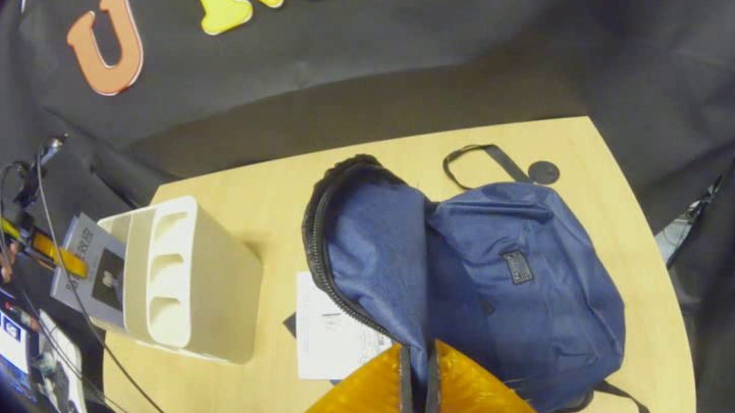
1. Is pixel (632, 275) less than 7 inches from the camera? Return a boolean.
false
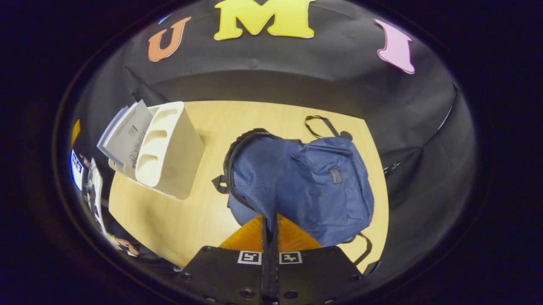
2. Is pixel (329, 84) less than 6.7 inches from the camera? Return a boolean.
false
